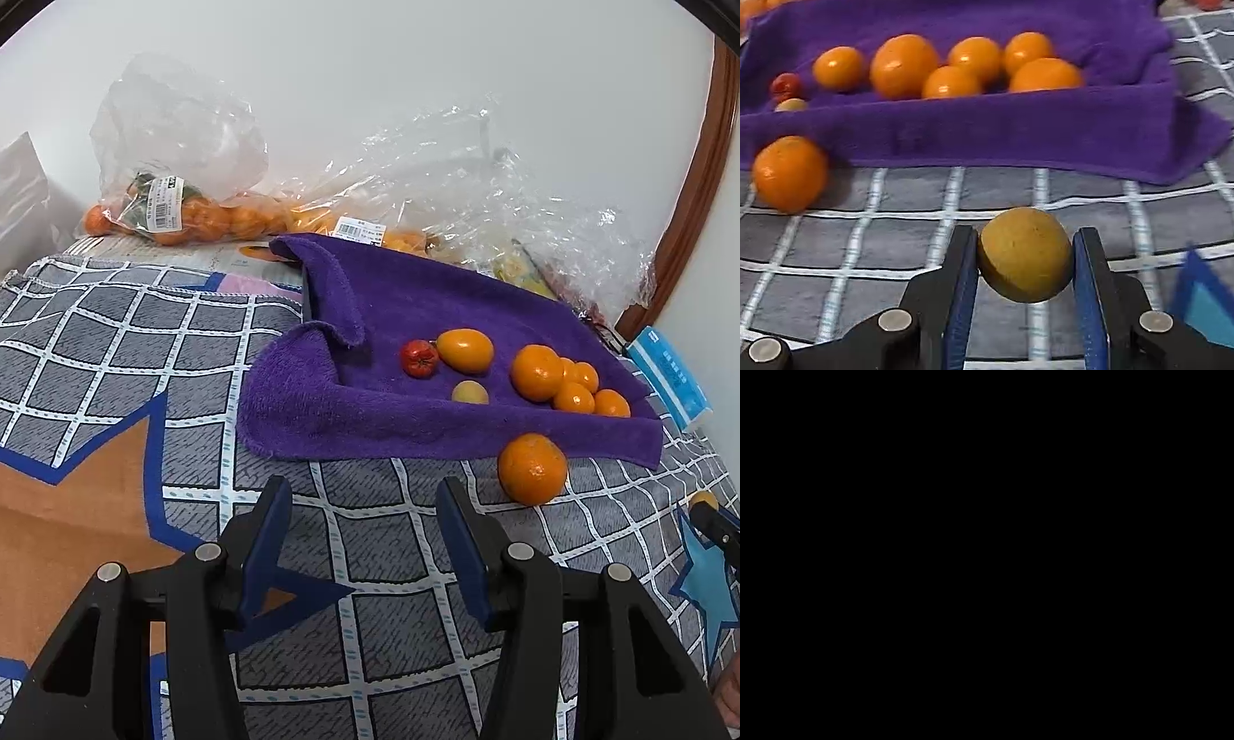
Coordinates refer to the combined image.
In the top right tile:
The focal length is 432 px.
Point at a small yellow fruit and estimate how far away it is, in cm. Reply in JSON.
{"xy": [1023, 253], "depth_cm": 10.5}
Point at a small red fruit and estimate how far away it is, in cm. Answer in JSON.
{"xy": [785, 86], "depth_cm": 27.4}
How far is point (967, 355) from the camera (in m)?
0.14
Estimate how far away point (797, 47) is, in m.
0.36
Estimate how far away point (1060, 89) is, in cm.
20.5
